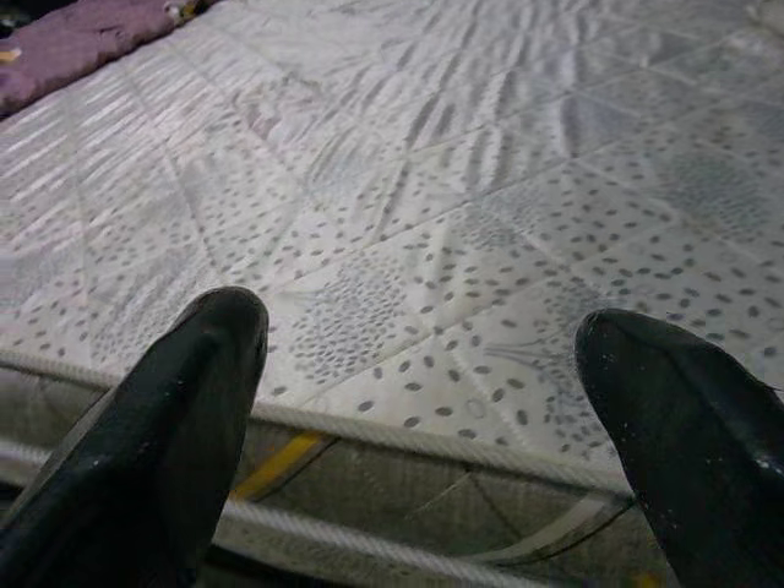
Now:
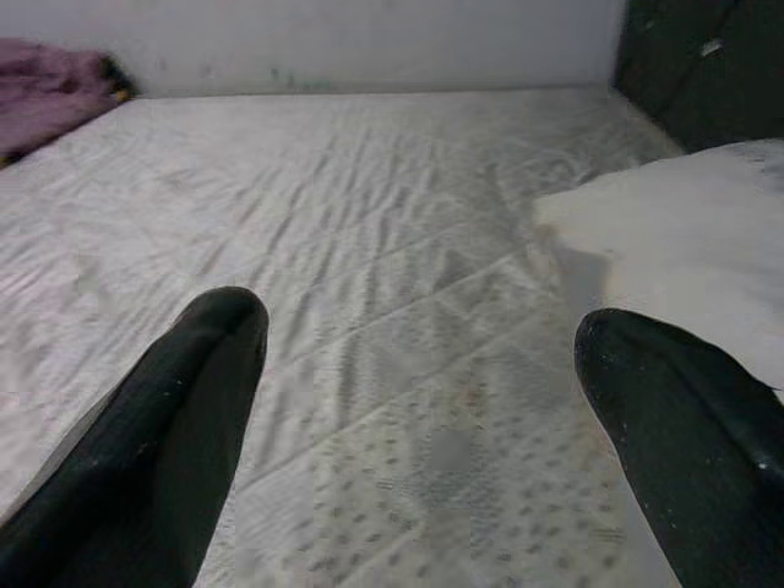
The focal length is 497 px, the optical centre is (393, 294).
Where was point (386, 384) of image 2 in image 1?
[614, 130]
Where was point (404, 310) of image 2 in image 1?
[620, 79]
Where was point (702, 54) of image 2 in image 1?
out of view
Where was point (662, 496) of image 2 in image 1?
on the gripper
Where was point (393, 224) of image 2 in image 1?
[592, 19]
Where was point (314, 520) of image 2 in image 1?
[563, 215]
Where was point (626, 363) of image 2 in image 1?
on the gripper
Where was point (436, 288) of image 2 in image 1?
[653, 62]
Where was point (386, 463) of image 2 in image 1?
[629, 181]
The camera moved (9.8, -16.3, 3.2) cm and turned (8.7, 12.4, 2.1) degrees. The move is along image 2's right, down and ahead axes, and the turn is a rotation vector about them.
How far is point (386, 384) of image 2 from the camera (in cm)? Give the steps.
Match in image 1: (614, 130)
Lens distortion: small
Without the rotation = (614, 130) rotated by (-8.7, -12.4, -2.1) degrees = (485, 213)
Parallax in y = 213 - 384 = -171 px
Pixels from centre = 213 - 294 = -81 px
Depth = (focal length * move down - pixels from centre * move ahead) / parallax = (497 * (-16.3) - (-81) * 3.2) / (-171) = (-8101.1 - (-259.2)) / (-171) = -7841.9 / (-171) = 45.9 cm
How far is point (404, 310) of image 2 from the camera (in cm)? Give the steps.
Match in image 1: (620, 79)
Lens distortion: small
Without the rotation = (620, 79) rotated by (-8.7, -12.4, -2.1) degrees = (486, 169)
Parallax in y = 169 - 310 = -141 px
Pixels from centre = 169 - 294 = -125 px
Depth = (focal length * move down - pixels from centre * move ahead) / parallax = (497 * (-16.3) - (-125) * 3.2) / (-141) = (-8101.1 - (-400)) / (-141) = -7701.1 / (-141) = 54.6 cm
